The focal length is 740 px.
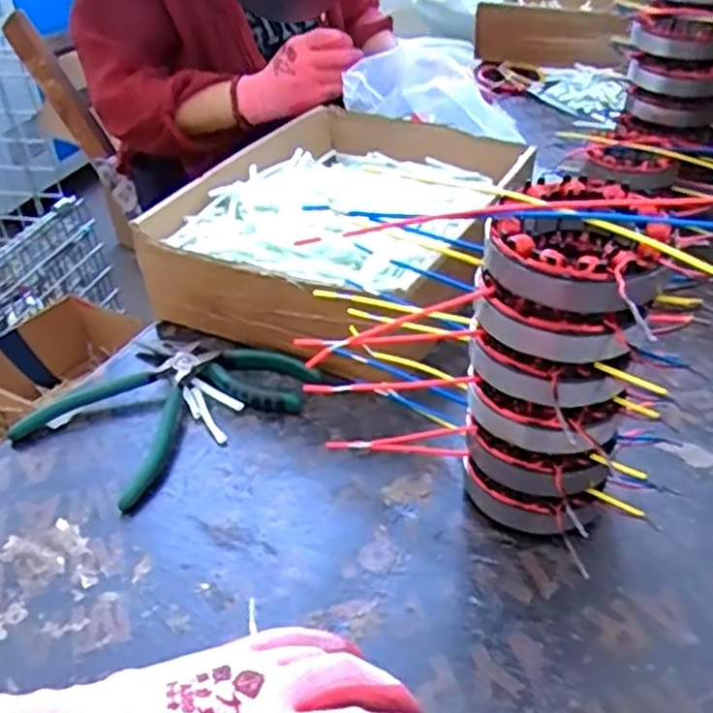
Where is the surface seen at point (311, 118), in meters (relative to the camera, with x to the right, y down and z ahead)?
(-0.047, -0.246, 0.768)

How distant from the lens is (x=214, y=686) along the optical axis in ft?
0.966

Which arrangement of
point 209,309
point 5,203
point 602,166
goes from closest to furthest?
point 209,309, point 602,166, point 5,203

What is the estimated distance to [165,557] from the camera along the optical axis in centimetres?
44.1

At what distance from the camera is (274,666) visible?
311 millimetres

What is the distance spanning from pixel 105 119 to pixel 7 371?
1.362 ft

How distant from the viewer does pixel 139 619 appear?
0.409 m

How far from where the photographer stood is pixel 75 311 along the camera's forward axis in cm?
115.3

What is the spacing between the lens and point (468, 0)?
1.367 meters

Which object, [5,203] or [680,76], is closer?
[680,76]

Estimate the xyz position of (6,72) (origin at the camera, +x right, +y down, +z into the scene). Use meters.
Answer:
(-0.574, -0.466, 1.219)

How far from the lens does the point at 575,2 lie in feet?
4.171

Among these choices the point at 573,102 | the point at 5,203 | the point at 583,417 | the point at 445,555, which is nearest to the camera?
the point at 583,417

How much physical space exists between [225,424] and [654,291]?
311 millimetres

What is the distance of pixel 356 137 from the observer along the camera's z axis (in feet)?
2.637

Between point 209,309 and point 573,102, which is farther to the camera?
point 573,102

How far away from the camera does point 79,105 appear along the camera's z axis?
1.145m

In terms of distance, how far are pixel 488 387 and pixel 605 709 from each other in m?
0.169

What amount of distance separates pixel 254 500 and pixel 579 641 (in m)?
0.209

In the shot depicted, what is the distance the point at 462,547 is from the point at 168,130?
0.708m

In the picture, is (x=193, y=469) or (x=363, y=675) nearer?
(x=363, y=675)

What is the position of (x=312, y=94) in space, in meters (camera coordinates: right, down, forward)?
(-0.052, -0.309, 0.876)

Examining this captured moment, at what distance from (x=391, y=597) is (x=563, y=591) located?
0.315ft
